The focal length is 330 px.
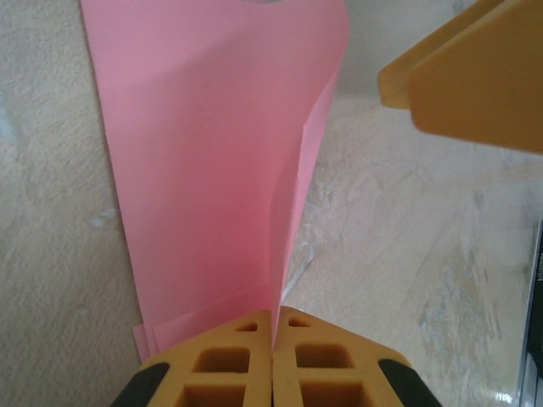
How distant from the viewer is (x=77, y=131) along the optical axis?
84mm

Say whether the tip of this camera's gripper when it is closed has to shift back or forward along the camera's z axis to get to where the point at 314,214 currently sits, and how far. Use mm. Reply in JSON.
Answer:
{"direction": "forward", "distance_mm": 43}

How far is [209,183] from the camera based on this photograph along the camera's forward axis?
4.20 inches

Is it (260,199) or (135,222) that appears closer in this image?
(135,222)

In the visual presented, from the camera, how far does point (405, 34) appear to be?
22.9 centimetres

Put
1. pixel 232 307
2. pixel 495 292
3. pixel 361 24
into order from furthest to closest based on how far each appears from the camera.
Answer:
pixel 495 292, pixel 361 24, pixel 232 307

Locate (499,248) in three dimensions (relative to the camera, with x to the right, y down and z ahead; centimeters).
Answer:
(19.8, 4.0, 27.9)

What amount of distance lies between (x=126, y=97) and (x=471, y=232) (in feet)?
0.818

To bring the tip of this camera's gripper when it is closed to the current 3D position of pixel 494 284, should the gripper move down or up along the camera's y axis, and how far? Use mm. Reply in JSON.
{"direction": "down", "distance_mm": 31}

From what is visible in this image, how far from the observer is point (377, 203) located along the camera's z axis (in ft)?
0.554

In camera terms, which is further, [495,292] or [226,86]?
[495,292]

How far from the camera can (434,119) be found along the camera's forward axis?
0.076m

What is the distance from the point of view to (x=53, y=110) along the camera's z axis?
3.21 inches

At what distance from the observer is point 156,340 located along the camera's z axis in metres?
0.088

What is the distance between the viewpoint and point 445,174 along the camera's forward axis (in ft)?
0.757

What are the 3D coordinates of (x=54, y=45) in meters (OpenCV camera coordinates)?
(-0.055, -0.040, 0.084)

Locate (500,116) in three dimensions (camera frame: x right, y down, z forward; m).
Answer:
(0.046, -0.017, 0.065)

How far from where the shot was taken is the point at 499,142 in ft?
0.220

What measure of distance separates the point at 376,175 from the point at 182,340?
0.125 m

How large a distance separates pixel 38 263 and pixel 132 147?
37 millimetres

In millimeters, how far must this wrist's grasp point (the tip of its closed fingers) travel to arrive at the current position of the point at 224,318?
17

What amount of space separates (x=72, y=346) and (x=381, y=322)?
5.02 inches

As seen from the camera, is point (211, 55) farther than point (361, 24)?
No

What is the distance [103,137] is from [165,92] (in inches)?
0.97

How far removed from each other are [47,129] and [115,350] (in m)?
0.057

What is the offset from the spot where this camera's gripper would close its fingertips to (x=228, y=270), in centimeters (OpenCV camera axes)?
(-1.3, -1.2, 1.2)

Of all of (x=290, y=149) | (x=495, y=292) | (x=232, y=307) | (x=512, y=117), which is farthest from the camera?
(x=495, y=292)
